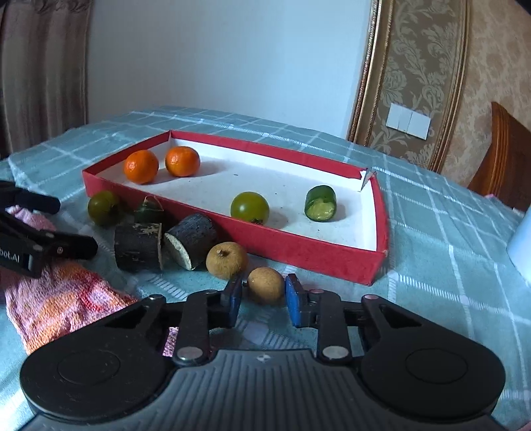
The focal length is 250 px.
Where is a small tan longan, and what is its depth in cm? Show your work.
Position in the image: (266, 285)
Edge pixels: (252, 270), (280, 297)
Apparent size = √((280 - 252)² + (297 - 270)²) = 39 px
Physical size ≈ 2.3 cm
Depth = focal length · physical size / apparent size = 250 · 2.3 / 39 = 14.7 cm
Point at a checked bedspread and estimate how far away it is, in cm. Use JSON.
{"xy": [448, 264], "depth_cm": 22.3}
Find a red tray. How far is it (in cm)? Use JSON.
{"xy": [298, 254], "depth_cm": 18.5}
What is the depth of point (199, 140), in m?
0.36
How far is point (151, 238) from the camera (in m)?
0.16
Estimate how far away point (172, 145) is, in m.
0.38
